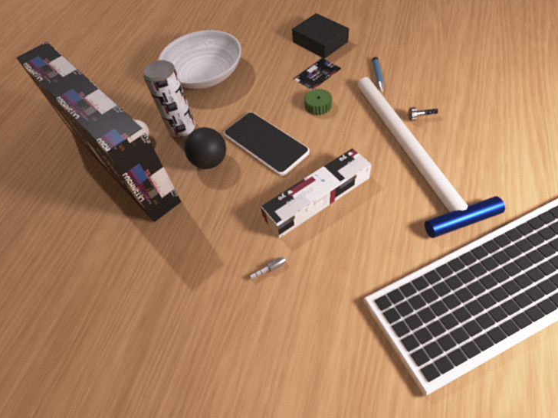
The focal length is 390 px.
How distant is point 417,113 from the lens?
2.257ft

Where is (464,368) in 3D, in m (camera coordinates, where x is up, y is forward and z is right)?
(-0.185, 0.458, 0.215)

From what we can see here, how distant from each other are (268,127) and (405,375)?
0.456 meters

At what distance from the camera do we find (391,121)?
673 millimetres

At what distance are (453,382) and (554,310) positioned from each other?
0.505 ft

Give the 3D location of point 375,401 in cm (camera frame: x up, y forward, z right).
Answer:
(-22.5, 45.9, 11.2)

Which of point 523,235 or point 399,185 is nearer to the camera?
point 523,235

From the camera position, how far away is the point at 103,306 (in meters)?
0.556

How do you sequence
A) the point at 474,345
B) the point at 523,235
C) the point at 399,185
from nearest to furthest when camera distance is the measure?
the point at 474,345 → the point at 523,235 → the point at 399,185

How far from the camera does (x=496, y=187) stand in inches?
23.90

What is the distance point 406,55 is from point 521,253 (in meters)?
0.465

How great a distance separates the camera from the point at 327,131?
0.706m

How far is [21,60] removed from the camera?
0.621 metres

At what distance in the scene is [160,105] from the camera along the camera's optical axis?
66.5cm

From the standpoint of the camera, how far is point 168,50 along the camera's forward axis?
82.1 cm

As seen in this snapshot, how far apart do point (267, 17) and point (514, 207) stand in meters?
0.677

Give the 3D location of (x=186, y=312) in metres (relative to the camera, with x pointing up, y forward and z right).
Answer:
(-0.144, 0.540, -0.128)

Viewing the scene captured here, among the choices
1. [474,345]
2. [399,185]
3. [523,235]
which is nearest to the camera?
[474,345]

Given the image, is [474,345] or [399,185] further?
[399,185]

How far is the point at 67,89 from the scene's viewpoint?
1.858 feet

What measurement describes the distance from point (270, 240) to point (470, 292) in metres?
0.278

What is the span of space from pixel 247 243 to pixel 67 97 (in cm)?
33.3
